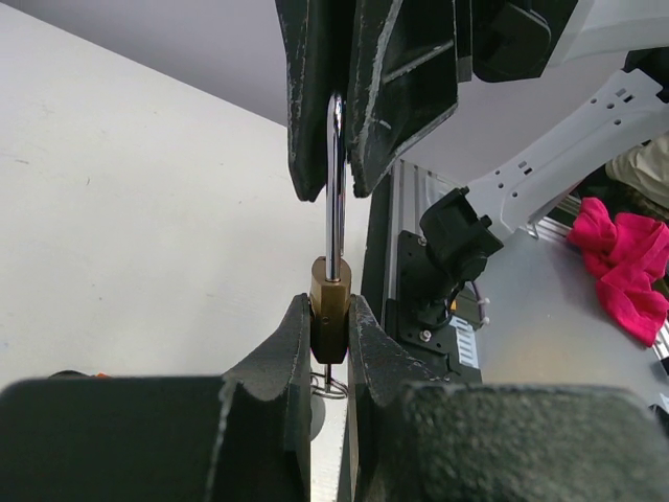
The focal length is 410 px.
From the lens, point (x=510, y=85) is about 26.2 inches away.
The estimated distance from point (x=393, y=270) to point (x=194, y=305) is 10.6 inches.
In this image, the depth of point (x=393, y=270) is roughly 22.2 inches.
Measured from the camera, the farther of point (x=194, y=130) and point (x=186, y=64) is point (x=186, y=64).
From the lens, point (x=194, y=305) is about 16.4 inches away.
